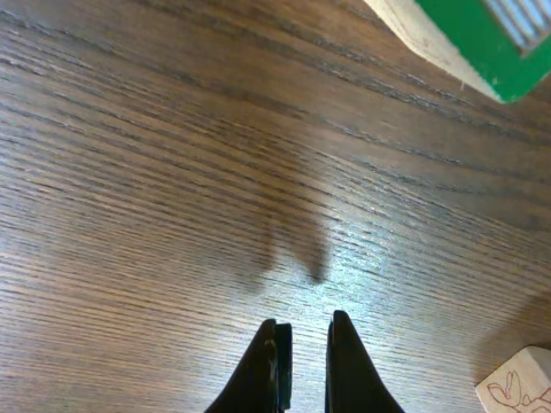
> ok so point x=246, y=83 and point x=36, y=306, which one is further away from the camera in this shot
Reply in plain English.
Of point x=246, y=83 and point x=36, y=306, the more distant from the viewpoint is point x=36, y=306.
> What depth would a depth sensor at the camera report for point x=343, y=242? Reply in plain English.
The camera sees point x=343, y=242 at a depth of 9.4 centimeters.
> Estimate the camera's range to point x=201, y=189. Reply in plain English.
From the viewpoint of this photo, point x=201, y=189 is 8.3 centimeters away.
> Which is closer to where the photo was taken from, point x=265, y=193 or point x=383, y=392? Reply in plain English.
Between point x=265, y=193 and point x=383, y=392, the one closer to the camera is point x=383, y=392.
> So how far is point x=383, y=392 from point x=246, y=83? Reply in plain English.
Between point x=383, y=392 and point x=246, y=83, the distance is 6.0 centimeters.
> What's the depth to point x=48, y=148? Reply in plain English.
Point x=48, y=148 lies at roughly 7.5 centimeters from the camera.
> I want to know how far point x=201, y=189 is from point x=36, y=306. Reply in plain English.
The 3D distance between point x=201, y=189 and point x=36, y=306 comes to 5.7 centimeters.
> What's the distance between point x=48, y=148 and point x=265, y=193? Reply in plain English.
The distance of point x=48, y=148 from point x=265, y=193 is about 4.4 centimeters.
